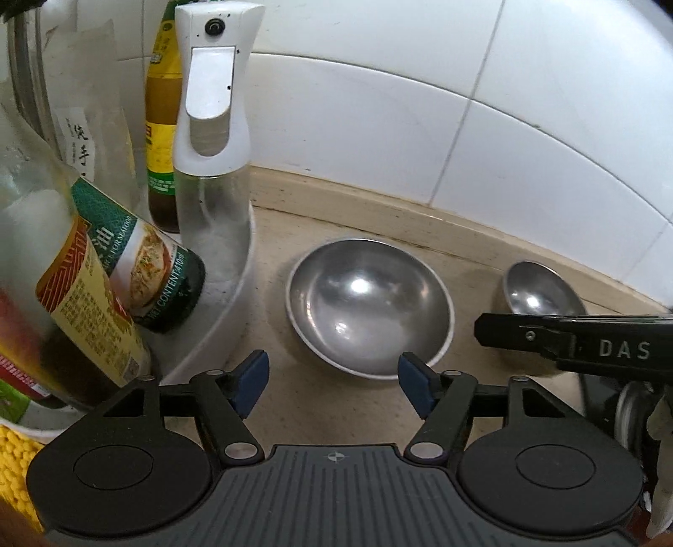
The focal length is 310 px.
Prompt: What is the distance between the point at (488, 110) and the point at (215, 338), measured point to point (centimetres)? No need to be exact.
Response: 28 centimetres

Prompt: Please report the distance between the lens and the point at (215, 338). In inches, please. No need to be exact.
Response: 7 inches

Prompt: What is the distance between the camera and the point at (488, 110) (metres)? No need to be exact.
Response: 0.22 metres

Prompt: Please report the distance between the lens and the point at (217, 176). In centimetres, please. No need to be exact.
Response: 17 centimetres

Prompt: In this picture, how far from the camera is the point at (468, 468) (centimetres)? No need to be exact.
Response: 5 centimetres

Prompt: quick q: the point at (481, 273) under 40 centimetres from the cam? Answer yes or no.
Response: Yes

